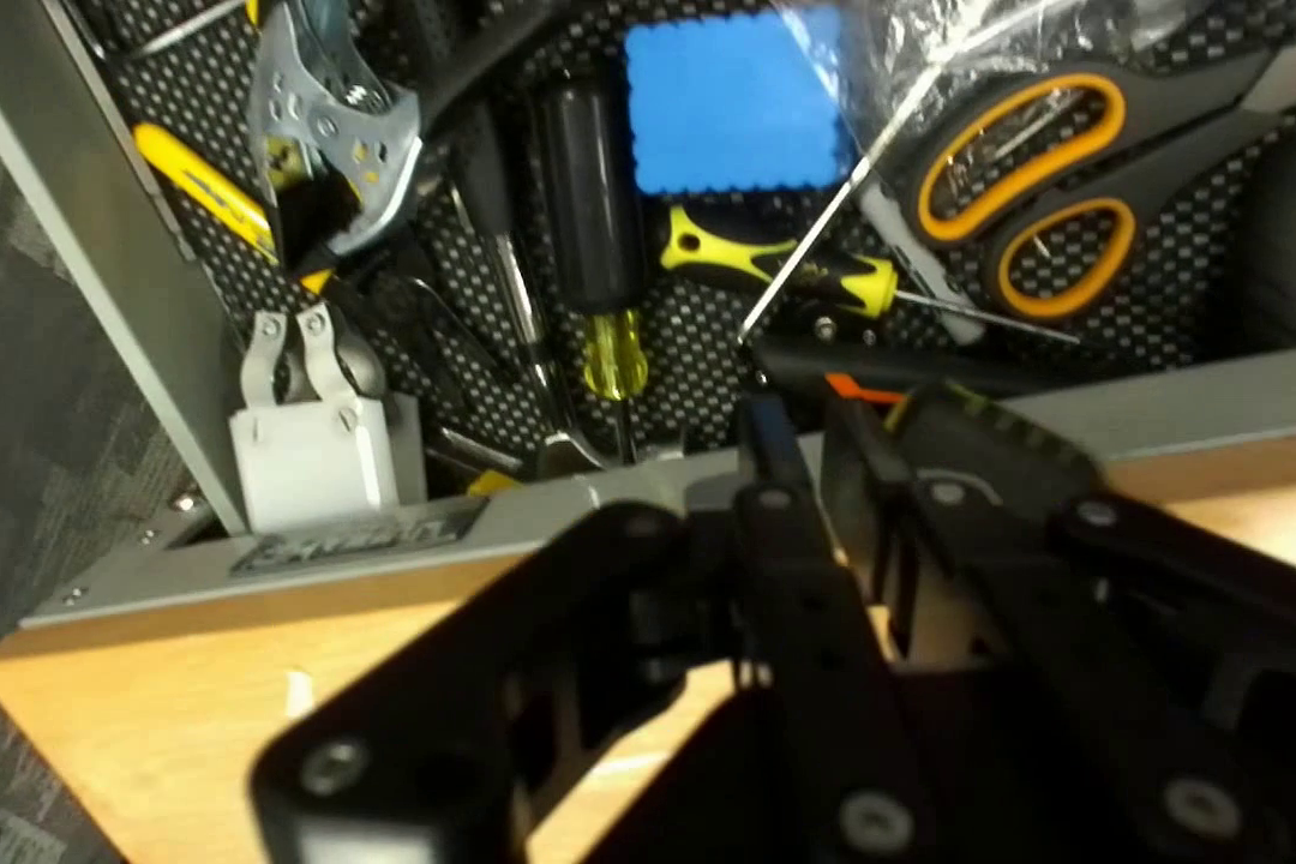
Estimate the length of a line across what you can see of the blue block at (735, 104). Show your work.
Actual size ≈ 5.8 cm
Edges: (631, 115), (832, 94)
Size in pixels = √((832 - 631)² + (115 - 94)²) = 202 px
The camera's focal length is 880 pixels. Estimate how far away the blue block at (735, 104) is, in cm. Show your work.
Distance from the camera = focal length · actual size / size in pixels = 880 · 5.8 / 202 = 25.3 cm
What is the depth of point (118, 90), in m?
0.309
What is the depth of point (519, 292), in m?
0.310
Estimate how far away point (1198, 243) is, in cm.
27.6
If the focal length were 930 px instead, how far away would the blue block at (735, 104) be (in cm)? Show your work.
Distance from the camera = focal length · actual size / size in pixels = 930 · 5.8 / 202 = 26.7 cm
